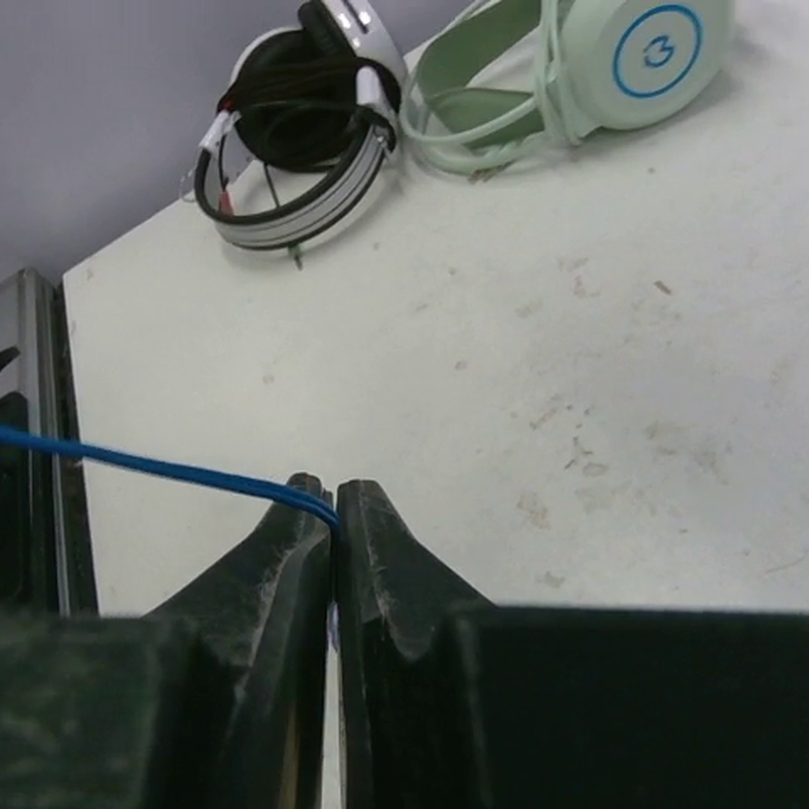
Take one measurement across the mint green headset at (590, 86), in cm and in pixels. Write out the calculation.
Real size ≈ 20.8 cm
Endpoints: (405, 86), (705, 86)
Size in pixels = 705 - 405 = 300 px
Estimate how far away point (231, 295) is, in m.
0.54
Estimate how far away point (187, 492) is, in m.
0.43
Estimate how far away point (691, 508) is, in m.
0.30
